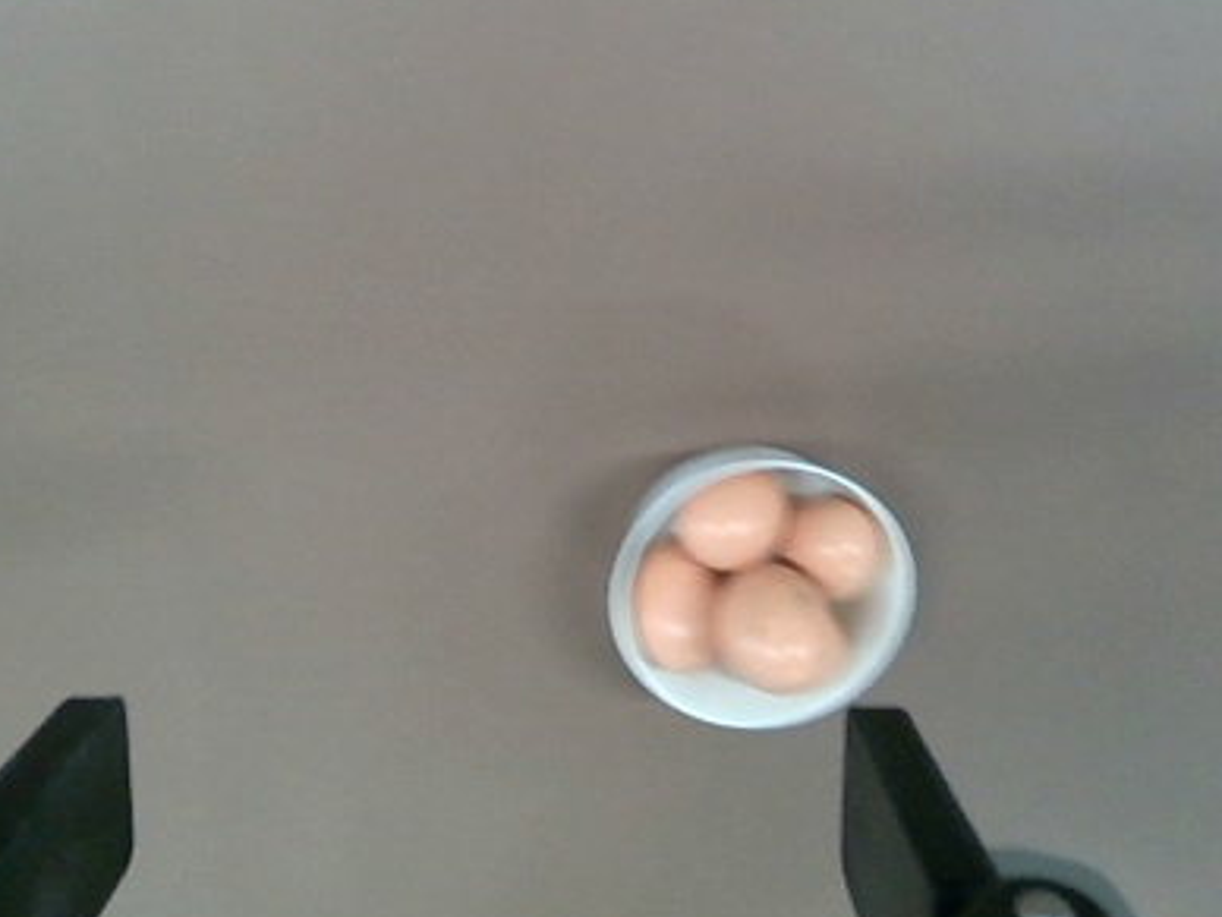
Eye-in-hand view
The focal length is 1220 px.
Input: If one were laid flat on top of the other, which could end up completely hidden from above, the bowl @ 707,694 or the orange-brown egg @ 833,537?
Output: the orange-brown egg
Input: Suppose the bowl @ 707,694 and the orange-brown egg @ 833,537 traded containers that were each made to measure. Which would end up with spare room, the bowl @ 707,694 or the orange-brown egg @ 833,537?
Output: the orange-brown egg
